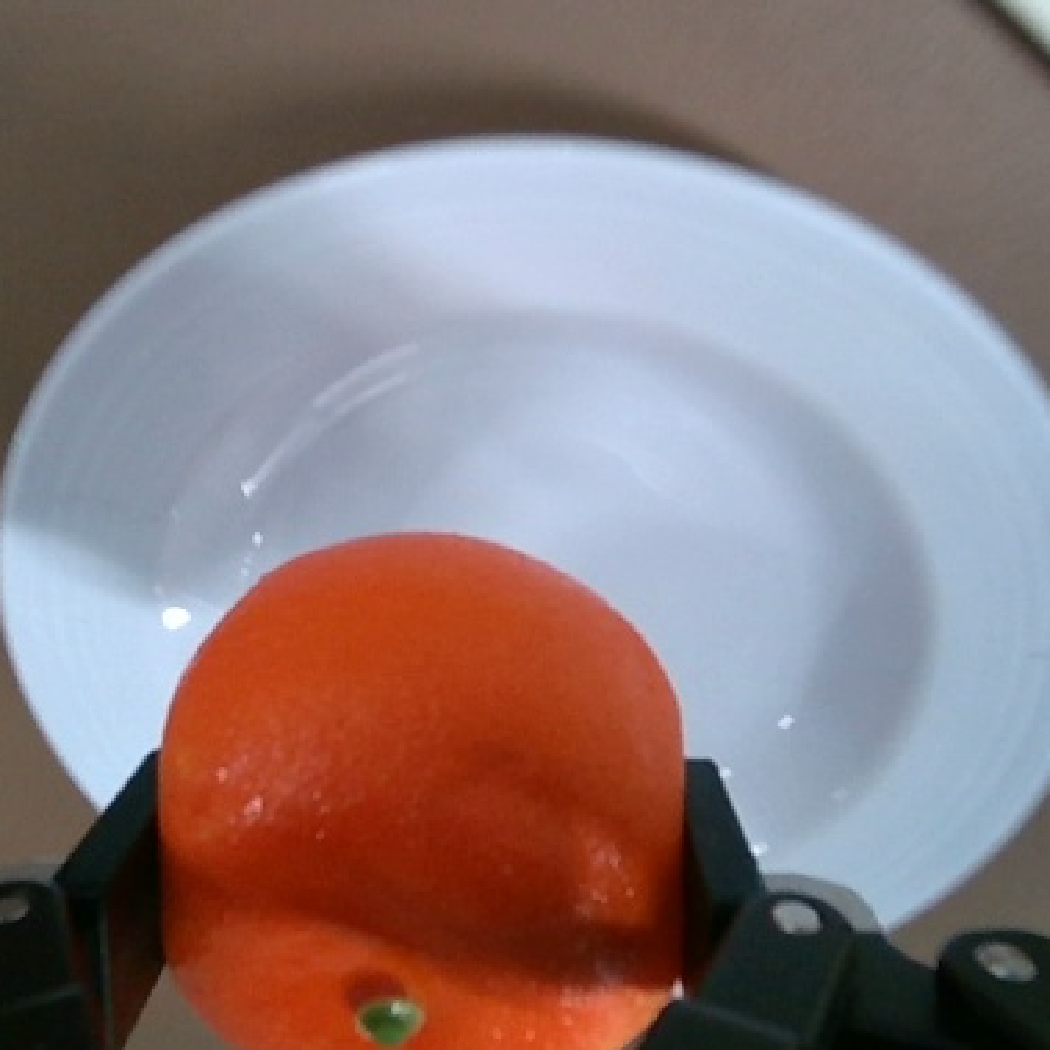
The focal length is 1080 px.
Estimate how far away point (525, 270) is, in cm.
18.7
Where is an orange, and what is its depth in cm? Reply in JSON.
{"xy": [419, 768], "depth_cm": 12.1}
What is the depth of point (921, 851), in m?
0.228
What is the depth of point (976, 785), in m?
0.218
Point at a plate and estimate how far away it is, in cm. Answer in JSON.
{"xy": [635, 364], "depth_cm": 20.0}
